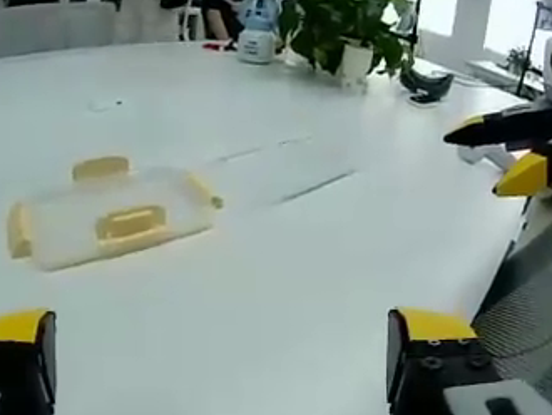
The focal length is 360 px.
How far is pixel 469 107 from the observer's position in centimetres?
94.3

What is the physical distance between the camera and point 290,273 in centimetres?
29.1

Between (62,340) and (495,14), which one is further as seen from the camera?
(495,14)

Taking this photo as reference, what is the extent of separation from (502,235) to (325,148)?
0.938ft

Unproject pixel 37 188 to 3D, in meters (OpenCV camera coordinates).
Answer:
(-0.251, -0.012, 0.315)

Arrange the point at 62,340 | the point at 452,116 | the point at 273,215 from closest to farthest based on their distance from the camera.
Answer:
the point at 62,340 < the point at 273,215 < the point at 452,116

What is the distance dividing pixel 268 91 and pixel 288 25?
23.1 centimetres

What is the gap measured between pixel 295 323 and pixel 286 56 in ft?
3.285

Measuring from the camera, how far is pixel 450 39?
15.986 ft

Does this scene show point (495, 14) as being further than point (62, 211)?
Yes

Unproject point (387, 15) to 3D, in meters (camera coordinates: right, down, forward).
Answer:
(0.298, -0.470, 0.774)

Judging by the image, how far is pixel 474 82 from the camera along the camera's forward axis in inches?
58.00

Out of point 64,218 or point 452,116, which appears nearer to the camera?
point 64,218

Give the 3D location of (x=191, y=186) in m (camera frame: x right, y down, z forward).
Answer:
(-0.090, -0.021, 0.369)

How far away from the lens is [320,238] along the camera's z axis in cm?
33.7

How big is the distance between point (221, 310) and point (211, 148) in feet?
0.877

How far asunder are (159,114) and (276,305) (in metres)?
0.402

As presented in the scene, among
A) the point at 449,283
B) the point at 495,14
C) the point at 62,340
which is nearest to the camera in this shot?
the point at 62,340

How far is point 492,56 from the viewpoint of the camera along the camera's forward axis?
4523mm

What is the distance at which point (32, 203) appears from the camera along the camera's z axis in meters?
0.293

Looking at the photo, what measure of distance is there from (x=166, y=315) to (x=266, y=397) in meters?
0.090

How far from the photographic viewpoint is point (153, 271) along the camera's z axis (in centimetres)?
26.4

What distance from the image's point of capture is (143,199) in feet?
1.108
